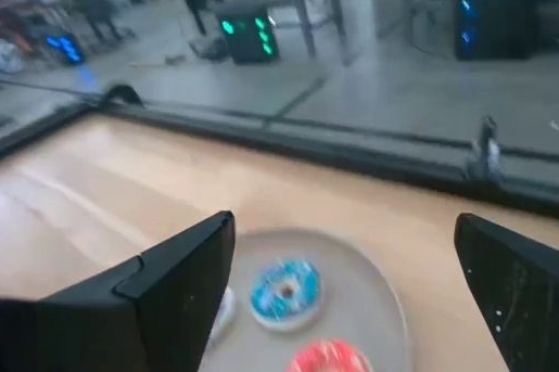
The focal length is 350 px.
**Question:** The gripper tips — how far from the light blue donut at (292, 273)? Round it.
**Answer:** 5 in.

